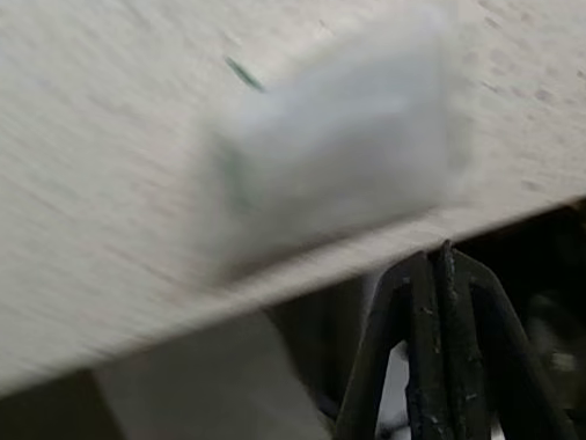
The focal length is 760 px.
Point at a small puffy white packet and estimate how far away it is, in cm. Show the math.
Pixel: (339, 154)
Edges: (219, 173), (452, 99)
Apparent size = √((452 - 219)² + (173 - 99)²) = 244 px
Physical size ≈ 7.9 cm
Distance = focal length · physical size / apparent size = 760 · 7.9 / 244 = 24.6 cm
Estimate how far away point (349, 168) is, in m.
0.247
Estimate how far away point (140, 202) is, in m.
0.243
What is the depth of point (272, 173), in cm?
24.5
